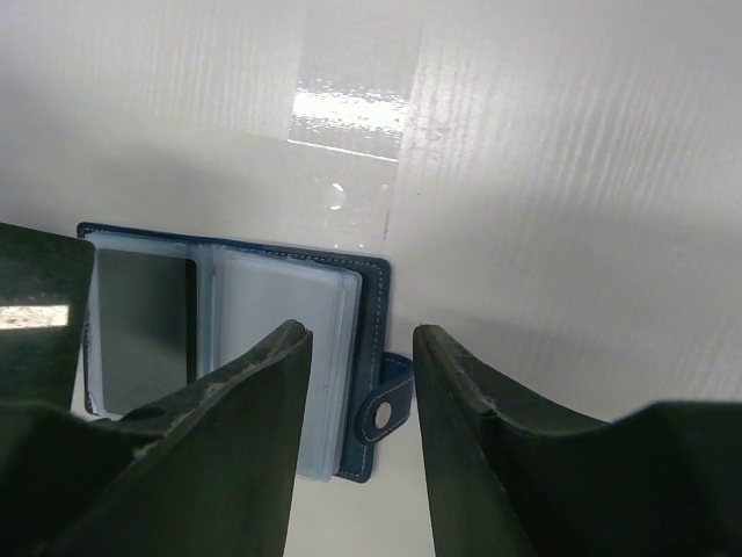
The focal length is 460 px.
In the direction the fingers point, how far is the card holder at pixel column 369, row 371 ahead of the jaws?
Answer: Something like 12 millimeters.
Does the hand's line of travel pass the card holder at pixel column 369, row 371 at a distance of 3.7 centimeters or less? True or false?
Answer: False
